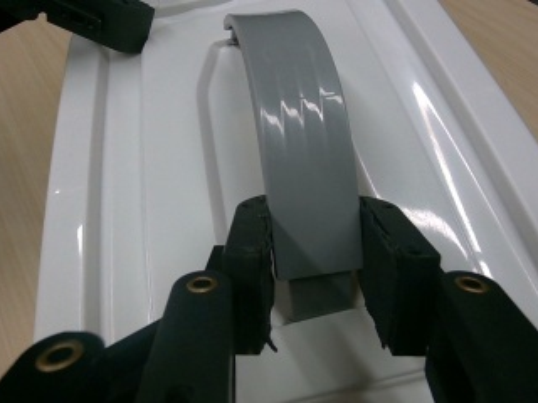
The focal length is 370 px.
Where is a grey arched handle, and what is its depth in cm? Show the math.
Position in the image: (293, 79)
Endpoints: (259, 149), (348, 131)
Apparent size = sqrt((348 - 259)^2 + (149 - 131)^2) = 91 px
Actual size ≈ 2.2 cm
Depth = focal length * actual size / apparent size = 370 * 2.2 / 91 = 8.9 cm
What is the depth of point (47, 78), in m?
0.365
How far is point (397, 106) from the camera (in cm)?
15.4
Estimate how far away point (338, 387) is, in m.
0.099
